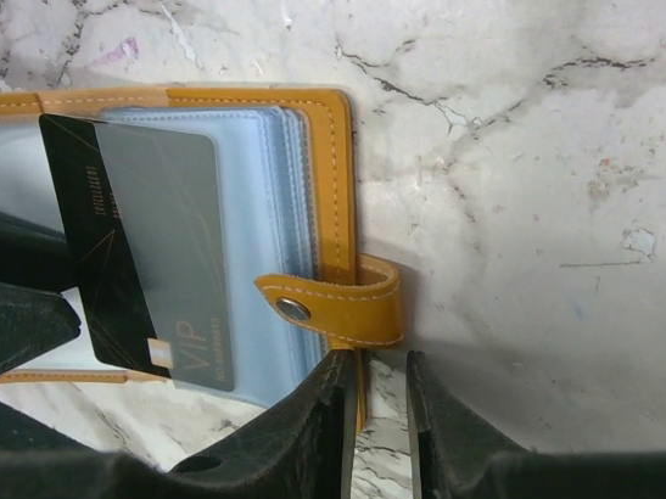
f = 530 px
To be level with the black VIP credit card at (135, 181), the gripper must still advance 1.5 inches.
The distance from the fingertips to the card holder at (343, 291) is 1.1 inches.
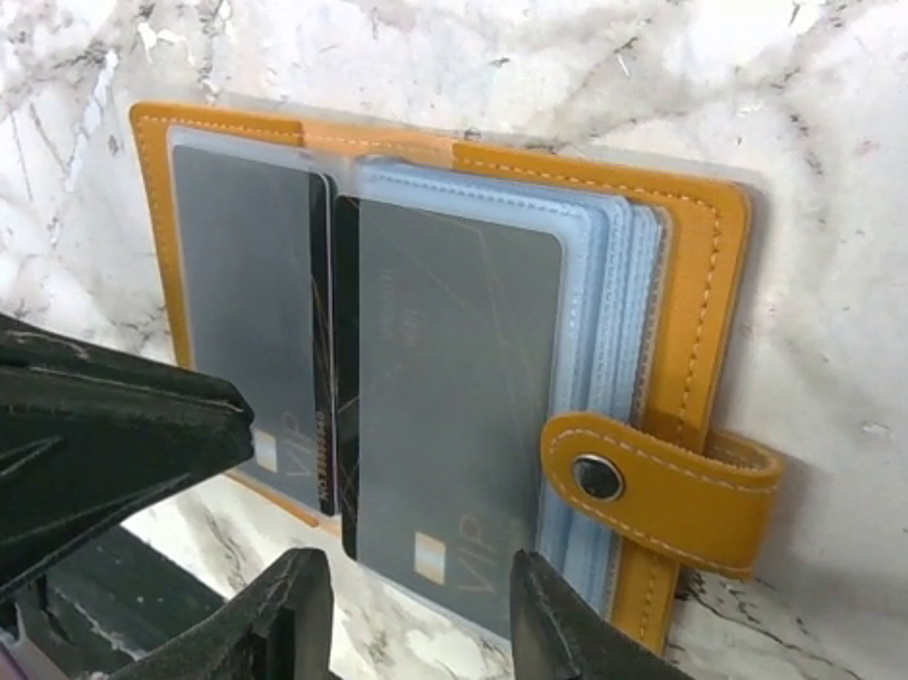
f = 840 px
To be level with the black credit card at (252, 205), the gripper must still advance 3.4 inches.
